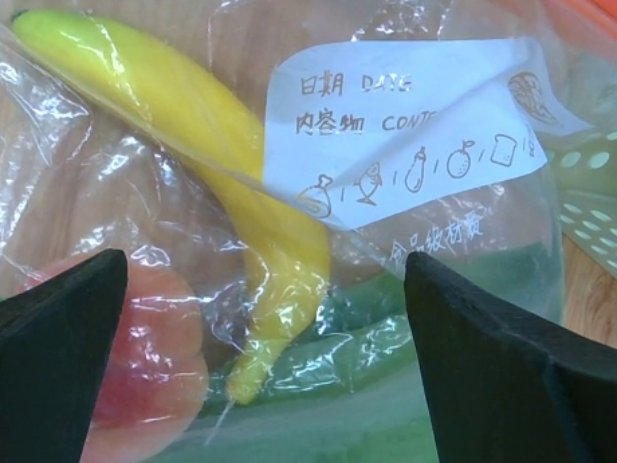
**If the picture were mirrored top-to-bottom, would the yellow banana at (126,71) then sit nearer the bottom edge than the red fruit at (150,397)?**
yes

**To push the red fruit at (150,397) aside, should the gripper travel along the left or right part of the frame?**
left

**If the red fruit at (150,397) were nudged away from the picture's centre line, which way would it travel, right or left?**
left

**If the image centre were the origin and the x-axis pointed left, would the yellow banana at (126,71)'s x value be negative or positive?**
positive

